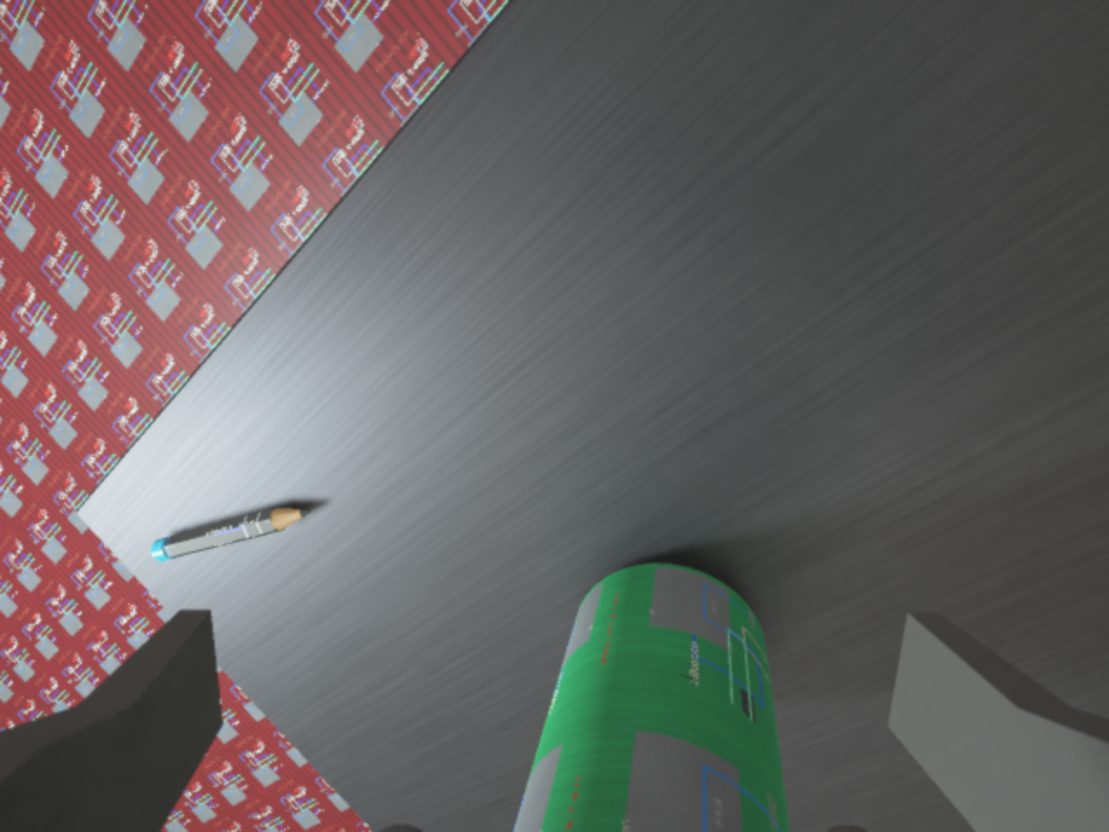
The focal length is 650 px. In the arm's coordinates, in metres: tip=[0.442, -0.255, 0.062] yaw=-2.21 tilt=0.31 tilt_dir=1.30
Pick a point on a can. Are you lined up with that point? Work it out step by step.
Can: at (661, 715)
Spot straight below the gripper: (635, 413)
Error right in the image ≈ 0.017 m
Error up in the image ≈ -0.052 m
Image right, in the arm's axes = (cos(yaw), sin(yaw)) = (cos(-2.21), sin(-2.21)) = (-0.597, -0.803)
Image up, in the arm's axes = (-sin(yaw), cos(yaw)) = (0.803, -0.597)
Move = error right × image right + error up × image up = 0.017 × (-0.597, -0.803) + (-0.052) × (0.803, -0.597) = (-0.052, 0.017) m
New position = tip + move = (0.442, -0.255) + (-0.052, 0.017) = (0.390, -0.238) m
Distance to move = √((-0.052)² + 0.017²) = 0.055 m
Lined up (within 0.02 m)? 0.055 ≥ 0.02, so no
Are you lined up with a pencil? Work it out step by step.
Pencil: at (226, 533)
Spot straight below the gripper: (635, 413)
Error right in the image ≈ -0.161 m
Error up in the image ≈ -0.067 m
Image right, in the arm's axes = (cos(yaw), sin(yaw)) = (cos(-2.21), sin(-2.21)) = (-0.597, -0.803)
Image up, in the arm's axes = (-sin(yaw), cos(yaw)) = (0.803, -0.597)
Move = error right × image right + error up × image up = -0.161 × (-0.597, -0.803) + (-0.067) × (0.803, -0.597) = (0.042, 0.169) m
New position = tip + move = (0.442, -0.255) + (0.042, 0.169) = (0.484, -0.086) m
Distance to move = √(0.042² + 0.169²) = 0.174 m
Lined up (within 0.02 m)? 0.174 ≥ 0.02, so no
